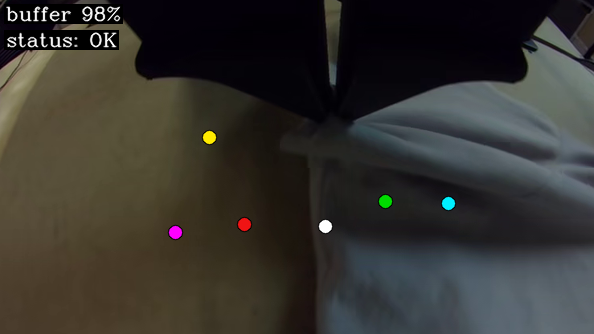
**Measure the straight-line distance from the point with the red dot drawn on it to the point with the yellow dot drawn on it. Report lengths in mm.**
59

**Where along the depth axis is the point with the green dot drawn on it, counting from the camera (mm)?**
123

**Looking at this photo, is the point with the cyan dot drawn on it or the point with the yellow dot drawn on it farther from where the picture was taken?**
point with the yellow dot drawn on it

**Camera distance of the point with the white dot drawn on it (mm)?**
119

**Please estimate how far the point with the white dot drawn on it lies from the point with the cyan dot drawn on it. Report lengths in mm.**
64

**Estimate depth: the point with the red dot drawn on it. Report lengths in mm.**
134

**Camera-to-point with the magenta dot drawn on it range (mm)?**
132

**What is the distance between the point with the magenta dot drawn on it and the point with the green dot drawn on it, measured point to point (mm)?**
107

